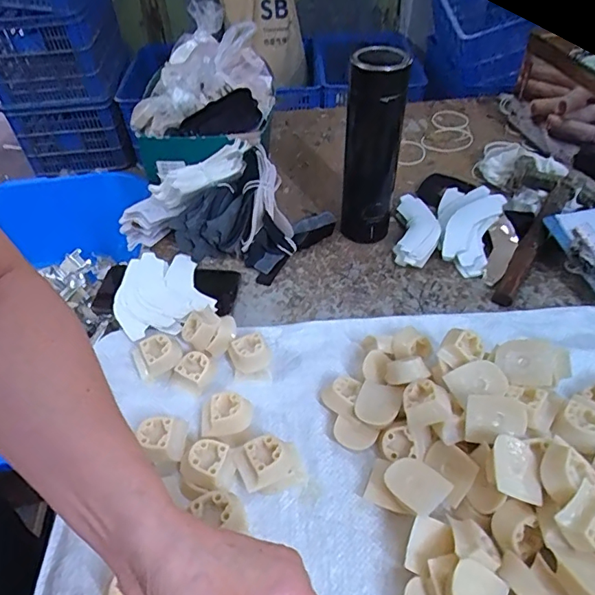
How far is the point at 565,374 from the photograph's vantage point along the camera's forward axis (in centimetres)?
43.6

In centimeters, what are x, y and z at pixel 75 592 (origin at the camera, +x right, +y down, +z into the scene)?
(-16.6, 22.1, 36.6)

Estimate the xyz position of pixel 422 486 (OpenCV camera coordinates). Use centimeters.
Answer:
(9.9, 14.9, 38.7)

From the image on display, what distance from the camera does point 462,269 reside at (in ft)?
1.97

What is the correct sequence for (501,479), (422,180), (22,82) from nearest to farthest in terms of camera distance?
1. (501,479)
2. (422,180)
3. (22,82)

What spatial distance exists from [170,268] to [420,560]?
41.1 centimetres

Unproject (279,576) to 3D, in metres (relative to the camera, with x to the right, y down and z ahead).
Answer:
(-0.009, 0.141, 0.247)

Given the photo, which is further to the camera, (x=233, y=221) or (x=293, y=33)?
(x=293, y=33)

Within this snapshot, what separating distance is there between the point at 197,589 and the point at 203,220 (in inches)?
17.32

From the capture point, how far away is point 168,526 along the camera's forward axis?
24.2cm

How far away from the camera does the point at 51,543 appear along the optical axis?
0.39 m

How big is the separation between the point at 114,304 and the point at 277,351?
19.4cm

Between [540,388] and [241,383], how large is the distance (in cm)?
27.3

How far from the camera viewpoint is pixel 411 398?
42.3cm

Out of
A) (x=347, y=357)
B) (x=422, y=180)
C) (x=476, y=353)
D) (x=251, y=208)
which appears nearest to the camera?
(x=476, y=353)

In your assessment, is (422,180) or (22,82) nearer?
(422,180)

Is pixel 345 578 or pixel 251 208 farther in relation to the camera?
pixel 251 208

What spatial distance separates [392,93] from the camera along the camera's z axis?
0.51 m

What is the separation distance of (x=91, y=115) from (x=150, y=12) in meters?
0.58

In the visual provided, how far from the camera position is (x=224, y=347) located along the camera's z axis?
508 mm

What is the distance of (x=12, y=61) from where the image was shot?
1.89 meters

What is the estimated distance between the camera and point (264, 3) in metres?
1.89

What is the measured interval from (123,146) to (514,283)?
1.94 meters
